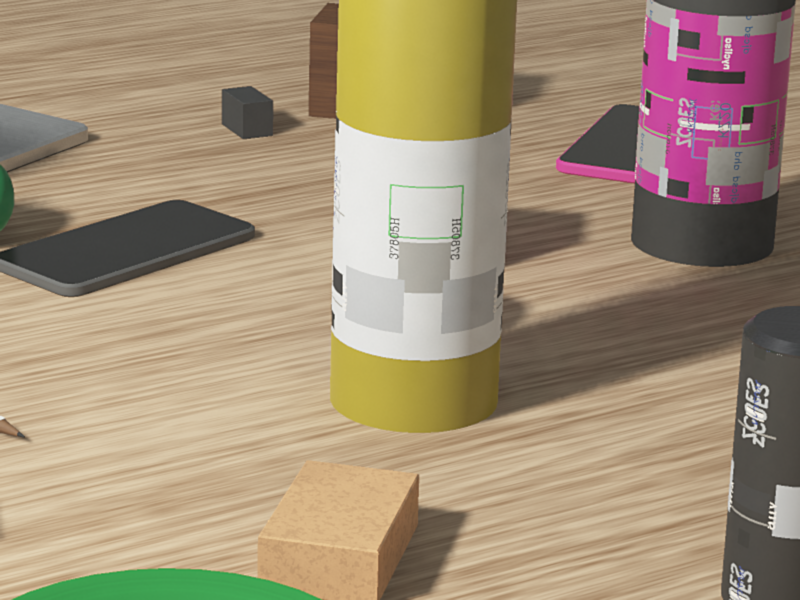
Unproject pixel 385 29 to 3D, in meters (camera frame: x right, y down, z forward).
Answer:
(-0.007, -0.130, 1.234)

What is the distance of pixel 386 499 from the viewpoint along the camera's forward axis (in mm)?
1167

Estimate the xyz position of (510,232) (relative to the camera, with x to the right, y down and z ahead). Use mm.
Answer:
(68, -42, 1594)

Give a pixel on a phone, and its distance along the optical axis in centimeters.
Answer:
(123, 247), 152.3 centimeters

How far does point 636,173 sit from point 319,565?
1.688ft

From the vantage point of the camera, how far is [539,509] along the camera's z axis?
122.6 cm

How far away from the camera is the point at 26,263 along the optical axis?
58.76 inches

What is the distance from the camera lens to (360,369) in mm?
1303

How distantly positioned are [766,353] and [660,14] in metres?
0.47

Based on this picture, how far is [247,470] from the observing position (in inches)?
49.47

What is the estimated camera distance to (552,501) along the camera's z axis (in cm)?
123.4

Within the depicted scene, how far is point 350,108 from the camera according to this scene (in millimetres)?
1263

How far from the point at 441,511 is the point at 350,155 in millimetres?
185

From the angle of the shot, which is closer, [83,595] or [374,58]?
[83,595]

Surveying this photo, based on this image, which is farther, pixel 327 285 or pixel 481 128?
pixel 327 285

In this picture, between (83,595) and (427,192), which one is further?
(427,192)

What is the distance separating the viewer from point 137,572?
110.2 centimetres

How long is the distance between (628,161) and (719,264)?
18.1 cm
